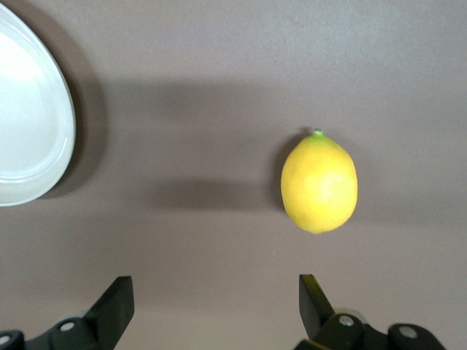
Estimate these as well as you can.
Input: fingertips to the lemon at [319, 184], full move in tool frame pls
Output: 7.5 centimetres right, 4.8 centimetres up, 5.5 centimetres forward
